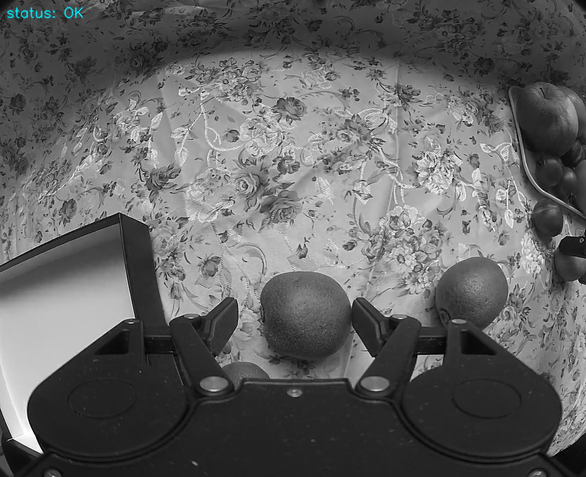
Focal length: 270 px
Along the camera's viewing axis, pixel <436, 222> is 191 mm out.
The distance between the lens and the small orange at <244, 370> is 154 mm.
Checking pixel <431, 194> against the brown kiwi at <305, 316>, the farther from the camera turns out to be pixel <431, 194>.
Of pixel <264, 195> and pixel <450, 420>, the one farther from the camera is pixel <264, 195>.
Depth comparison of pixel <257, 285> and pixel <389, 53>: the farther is pixel <389, 53>.
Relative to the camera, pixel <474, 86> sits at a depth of 220 mm.
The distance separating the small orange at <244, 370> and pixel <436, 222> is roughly 173 mm.
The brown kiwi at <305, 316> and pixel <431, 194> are 137 mm apart.
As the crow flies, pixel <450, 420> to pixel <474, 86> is 318 mm.
